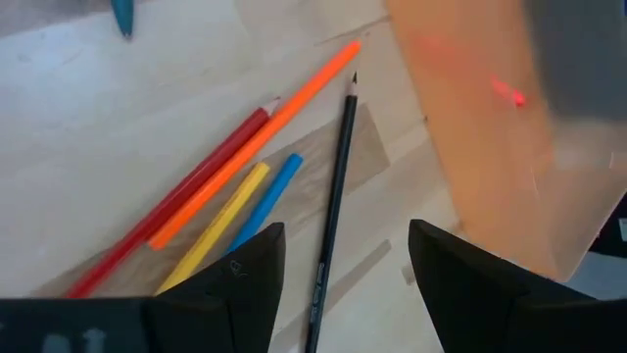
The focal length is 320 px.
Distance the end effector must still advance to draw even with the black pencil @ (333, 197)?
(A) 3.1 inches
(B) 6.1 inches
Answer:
A
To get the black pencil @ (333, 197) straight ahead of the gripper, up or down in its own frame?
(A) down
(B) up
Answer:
A
